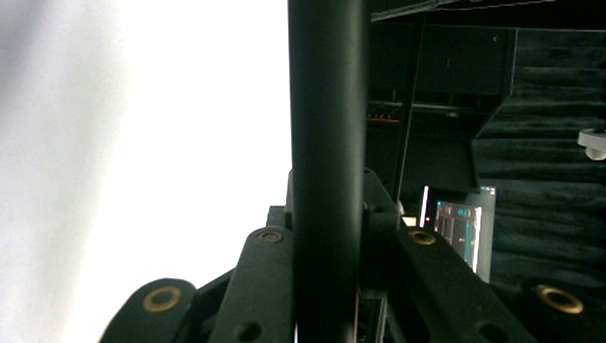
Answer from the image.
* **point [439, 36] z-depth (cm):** 154.8
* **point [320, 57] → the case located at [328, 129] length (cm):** 1.2
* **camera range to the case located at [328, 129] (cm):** 5.3
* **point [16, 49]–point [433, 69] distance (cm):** 171.6
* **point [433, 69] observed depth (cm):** 155.9
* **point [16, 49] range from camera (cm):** 8.8
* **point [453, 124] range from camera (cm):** 199.7
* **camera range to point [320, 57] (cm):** 5.0
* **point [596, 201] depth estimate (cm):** 191.4
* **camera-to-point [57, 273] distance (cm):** 10.7
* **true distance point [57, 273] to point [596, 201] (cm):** 263.3
